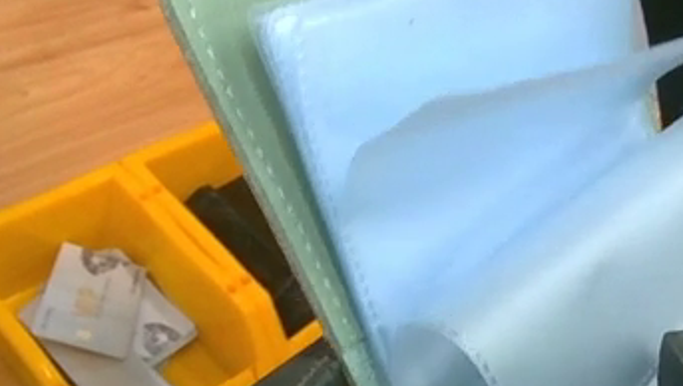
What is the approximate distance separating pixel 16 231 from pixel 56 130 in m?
0.17

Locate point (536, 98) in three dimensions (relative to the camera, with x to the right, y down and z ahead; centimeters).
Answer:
(3.3, -1.6, 14.1)

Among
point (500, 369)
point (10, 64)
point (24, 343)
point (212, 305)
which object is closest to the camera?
point (500, 369)

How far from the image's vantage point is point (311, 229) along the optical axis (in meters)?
0.12

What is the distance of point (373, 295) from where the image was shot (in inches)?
4.99

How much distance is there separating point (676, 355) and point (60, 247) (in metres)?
0.53

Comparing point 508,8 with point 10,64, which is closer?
point 508,8

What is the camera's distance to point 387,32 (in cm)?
12.4

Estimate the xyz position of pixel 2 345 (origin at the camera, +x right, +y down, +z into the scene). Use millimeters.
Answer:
(-189, 88, 534)

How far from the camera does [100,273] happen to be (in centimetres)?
59.0

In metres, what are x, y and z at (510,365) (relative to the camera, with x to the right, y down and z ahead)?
(0.024, 0.025, 0.121)

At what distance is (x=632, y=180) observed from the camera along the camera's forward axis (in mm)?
146

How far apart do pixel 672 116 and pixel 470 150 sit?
103mm

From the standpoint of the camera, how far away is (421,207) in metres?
0.13

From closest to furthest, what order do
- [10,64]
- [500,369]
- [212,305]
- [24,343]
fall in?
[500,369]
[24,343]
[212,305]
[10,64]

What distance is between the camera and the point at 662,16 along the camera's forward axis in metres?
0.22

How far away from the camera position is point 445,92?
133 millimetres

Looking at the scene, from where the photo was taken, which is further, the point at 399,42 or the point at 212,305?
the point at 212,305

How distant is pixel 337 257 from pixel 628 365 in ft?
0.17

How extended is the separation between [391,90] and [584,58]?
4.8 centimetres

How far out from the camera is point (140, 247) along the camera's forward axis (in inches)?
23.63

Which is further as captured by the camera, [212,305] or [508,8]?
[212,305]
